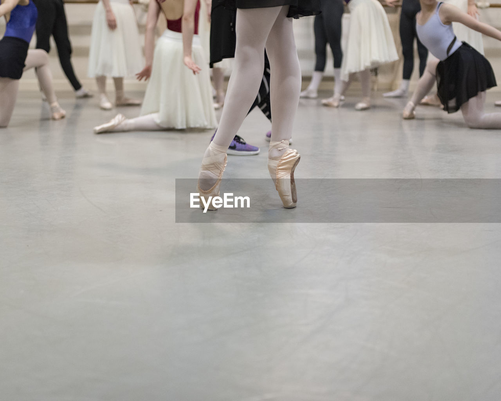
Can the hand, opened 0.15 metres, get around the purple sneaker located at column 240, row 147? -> yes
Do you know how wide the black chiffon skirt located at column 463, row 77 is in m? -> about 0.36 metres
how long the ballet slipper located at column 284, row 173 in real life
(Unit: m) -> about 0.25 metres
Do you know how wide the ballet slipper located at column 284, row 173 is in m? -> about 0.09 metres
